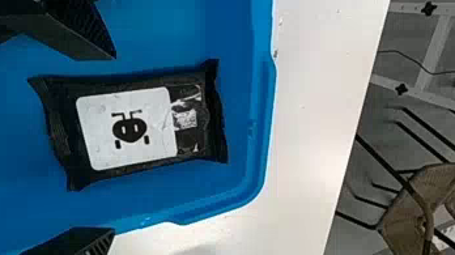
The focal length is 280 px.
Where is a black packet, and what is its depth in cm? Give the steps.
Location: (134, 123)
Opposite edges: (48, 134), (221, 115)
Size in pixels = √((221 - 48)² + (134 - 115)²) = 174 px
True size ≈ 13.5 cm
Depth = focal length × true size / size in pixels = 280 × 13.5 / 174 = 21.7 cm
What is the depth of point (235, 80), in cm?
21.5
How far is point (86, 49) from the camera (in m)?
0.144
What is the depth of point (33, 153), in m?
0.223
